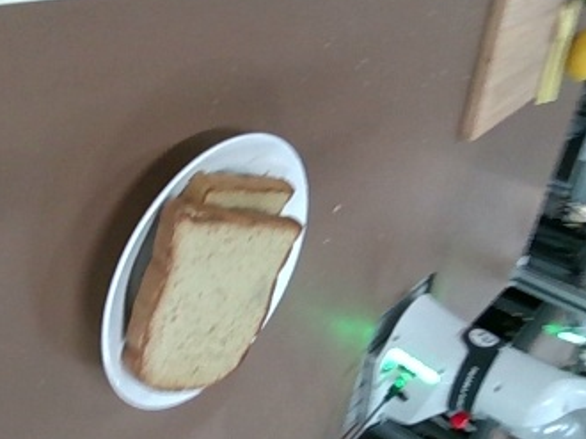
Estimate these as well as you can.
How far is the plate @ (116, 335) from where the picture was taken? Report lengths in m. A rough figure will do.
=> 0.46 meters
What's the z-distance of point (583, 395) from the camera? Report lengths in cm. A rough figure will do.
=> 94 centimeters
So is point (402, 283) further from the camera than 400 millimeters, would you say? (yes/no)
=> Yes
